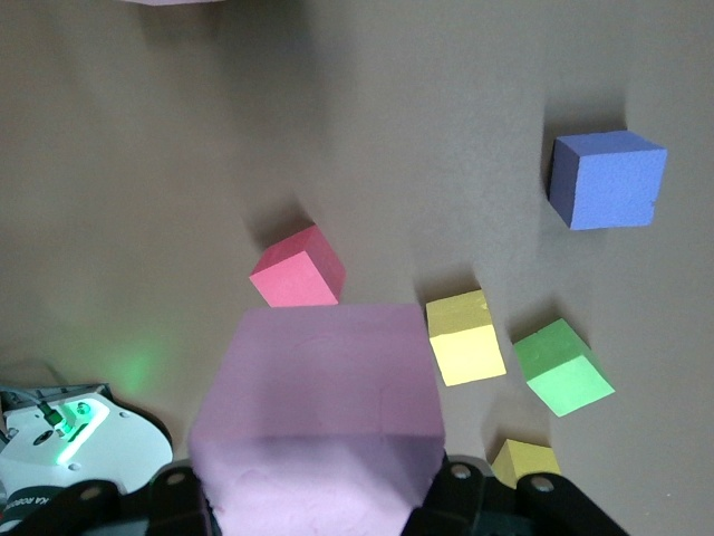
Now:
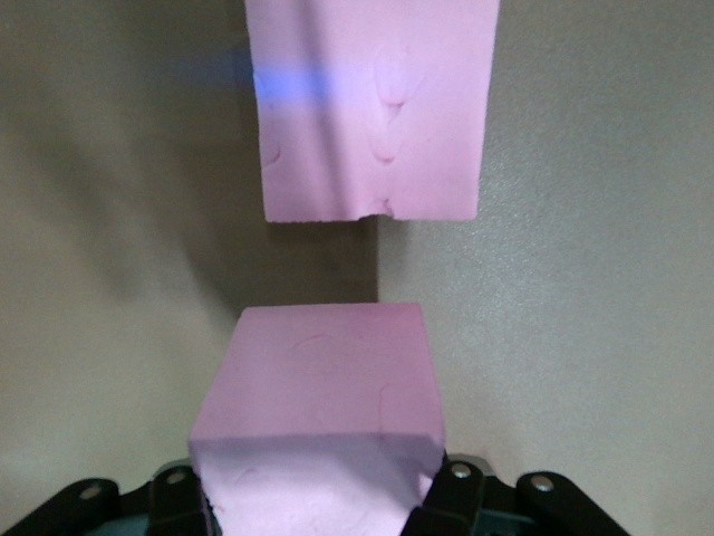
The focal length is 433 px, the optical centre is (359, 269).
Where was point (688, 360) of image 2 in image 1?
[394, 117]
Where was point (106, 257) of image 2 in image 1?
[65, 60]
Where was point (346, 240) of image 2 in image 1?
[185, 43]
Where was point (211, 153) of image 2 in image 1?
out of view
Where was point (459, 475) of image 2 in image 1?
on the gripper
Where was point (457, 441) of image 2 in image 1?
[275, 183]
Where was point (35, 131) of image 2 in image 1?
out of view
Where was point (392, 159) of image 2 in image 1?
out of view
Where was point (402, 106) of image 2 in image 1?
out of view
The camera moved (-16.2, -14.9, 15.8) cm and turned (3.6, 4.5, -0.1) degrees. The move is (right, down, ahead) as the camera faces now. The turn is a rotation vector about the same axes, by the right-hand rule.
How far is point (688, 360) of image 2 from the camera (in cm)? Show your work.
Same point in image 1: (394, 117)
Lens distortion: small
Without the rotation = (394, 117) rotated by (-3.6, -4.5, 0.1) degrees = (360, 147)
Shift in x = 360 - 688 = -328 px
Pixels from centre = 360 - 359 = 1 px
Depth = (focal length · move right - pixels from centre · move ahead) / shift = (433 · (-16.2) - 1 · 15.8) / (-328) = (-7014.6 - 15.8) / (-328) = -7030.4 / (-328) = 21.4 cm
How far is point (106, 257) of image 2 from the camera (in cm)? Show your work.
Same point in image 1: (65, 60)
Lens distortion: small
Without the rotation = (65, 60) rotated by (-3.6, -4.5, 0.1) degrees = (22, 81)
Shift in y = 81 - 257 = -176 px
Pixels from centre = 81 - 269 = -188 px
Depth = (focal length · move down - pixels from centre · move ahead) / shift = (433 · (-14.9) - (-188) · 15.8) / (-176) = (-6451.7 - (-2970.4)) / (-176) = -3481.3 / (-176) = 19.8 cm
